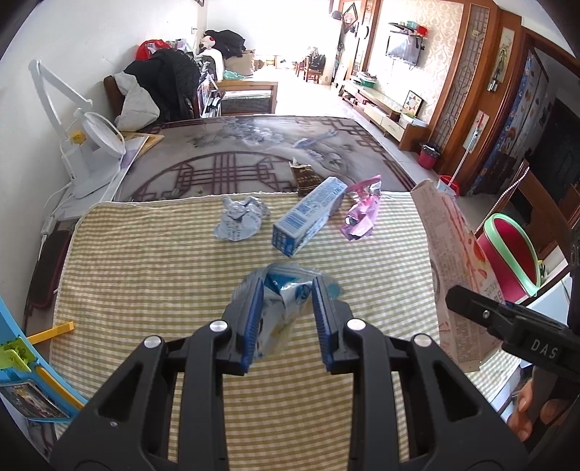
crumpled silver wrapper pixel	[239, 217]
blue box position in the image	[308, 215]
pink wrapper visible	YES.
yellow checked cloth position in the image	[152, 275]
